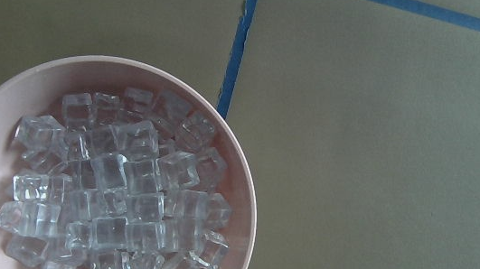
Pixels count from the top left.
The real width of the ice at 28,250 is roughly 3 centimetres.
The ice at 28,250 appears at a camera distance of 31 centimetres.
